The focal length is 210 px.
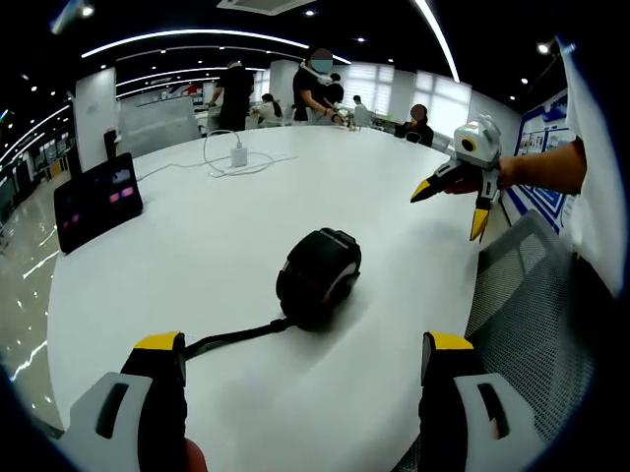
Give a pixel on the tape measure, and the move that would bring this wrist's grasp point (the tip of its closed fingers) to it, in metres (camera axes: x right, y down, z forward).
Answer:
[317, 278], offset (0.003, -0.029, 0.040)

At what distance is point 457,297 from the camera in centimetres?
23.8

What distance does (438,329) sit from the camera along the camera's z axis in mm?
199

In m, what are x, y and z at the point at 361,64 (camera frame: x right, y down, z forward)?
(1.542, -5.097, 4.327)

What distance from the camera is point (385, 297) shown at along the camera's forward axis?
9.36 inches

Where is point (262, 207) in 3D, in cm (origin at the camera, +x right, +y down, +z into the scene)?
(-8.6, -5.8, 37.5)

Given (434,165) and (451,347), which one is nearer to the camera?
(451,347)

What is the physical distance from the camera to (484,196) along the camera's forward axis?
22.2 centimetres

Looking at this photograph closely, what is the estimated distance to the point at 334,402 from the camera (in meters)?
0.137

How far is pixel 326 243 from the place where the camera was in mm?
168

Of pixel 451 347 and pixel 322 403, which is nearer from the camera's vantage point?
pixel 451 347

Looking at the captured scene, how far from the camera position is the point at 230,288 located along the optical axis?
0.228 meters

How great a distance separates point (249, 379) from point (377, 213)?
0.356 metres

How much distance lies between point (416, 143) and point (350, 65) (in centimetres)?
528.6

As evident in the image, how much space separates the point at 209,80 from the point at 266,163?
6956 mm

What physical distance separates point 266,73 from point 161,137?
6.380 meters

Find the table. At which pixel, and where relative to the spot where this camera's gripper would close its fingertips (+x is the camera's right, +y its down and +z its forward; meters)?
(325,177), offset (0.039, -0.218, 0.407)

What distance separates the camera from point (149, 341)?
7.2cm

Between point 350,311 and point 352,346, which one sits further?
point 350,311
